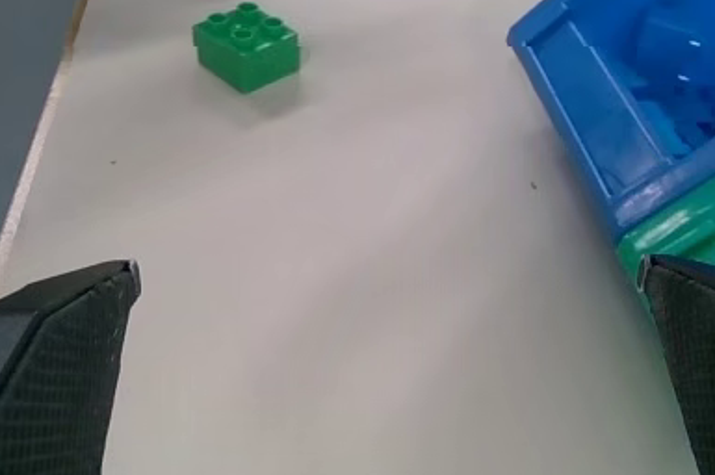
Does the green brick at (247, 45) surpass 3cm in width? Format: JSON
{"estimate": true}
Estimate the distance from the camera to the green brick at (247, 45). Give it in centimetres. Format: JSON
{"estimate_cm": 29.2}
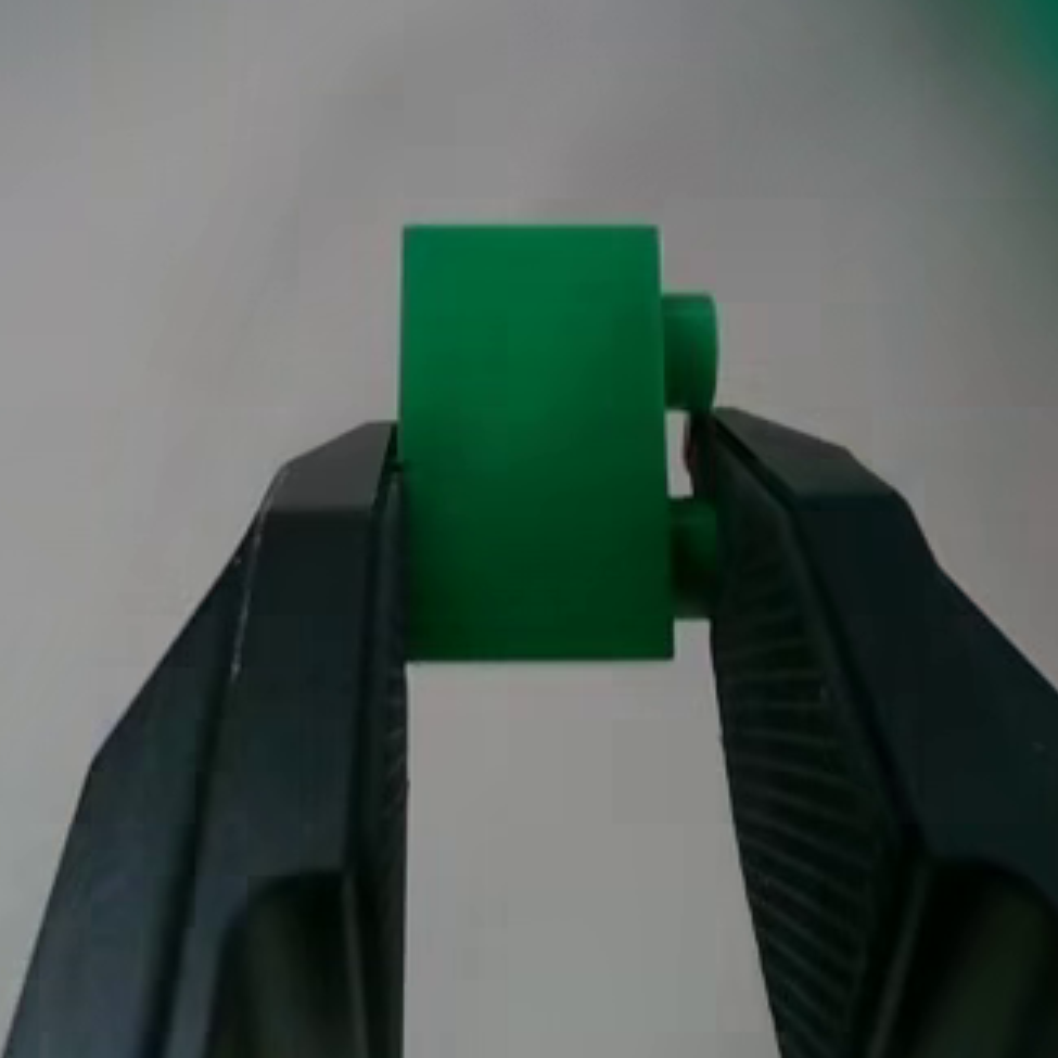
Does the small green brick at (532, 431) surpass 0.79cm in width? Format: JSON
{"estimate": true}
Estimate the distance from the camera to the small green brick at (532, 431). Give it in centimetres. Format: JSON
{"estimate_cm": 9.2}
